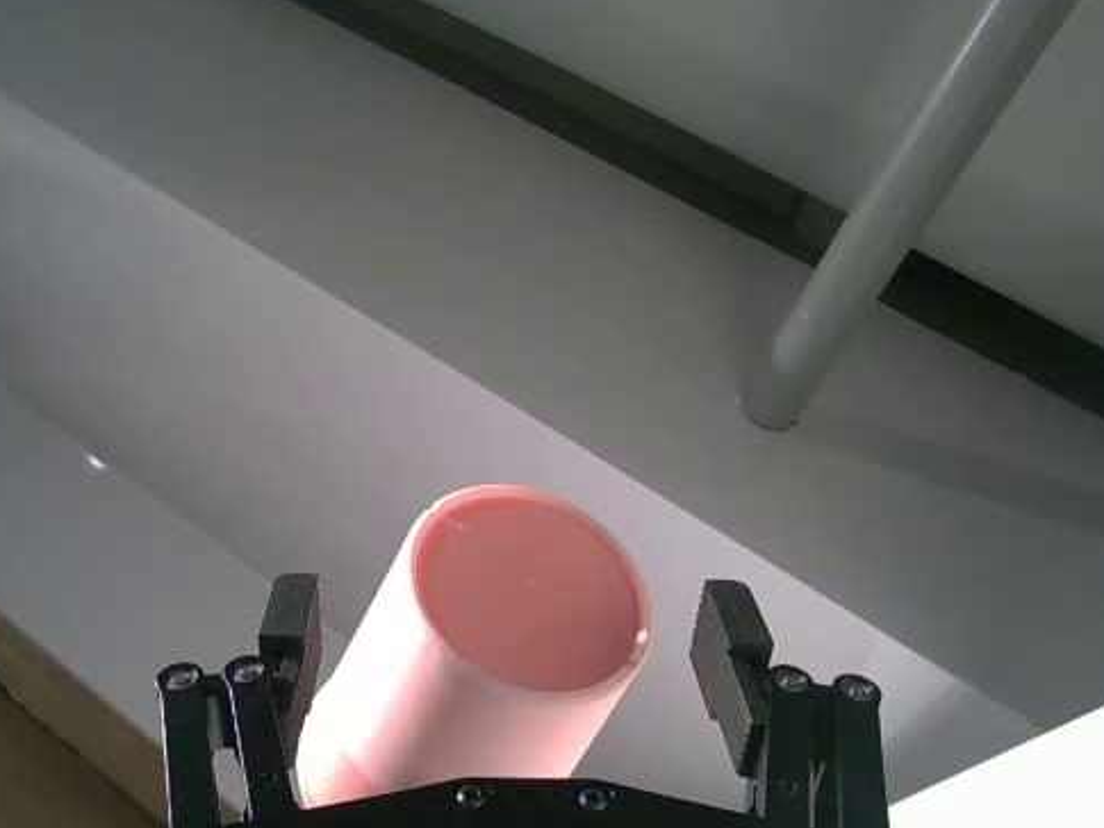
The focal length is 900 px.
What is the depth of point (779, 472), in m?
0.692
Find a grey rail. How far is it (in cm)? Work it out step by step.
Pixel: (923, 162)
Endpoints: (892, 151), (951, 190)
Span in pixels = √((951 − 892)² + (190 − 151)²) = 71 px
Physical span ≈ 4.4 cm
Depth = focal length × physical span ÷ span in pixels = 900 × 4.4 ÷ 71 = 55.8 cm
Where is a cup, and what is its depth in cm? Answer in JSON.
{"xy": [492, 667], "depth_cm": 17.3}
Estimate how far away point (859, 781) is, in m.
0.132
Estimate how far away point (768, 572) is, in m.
0.637
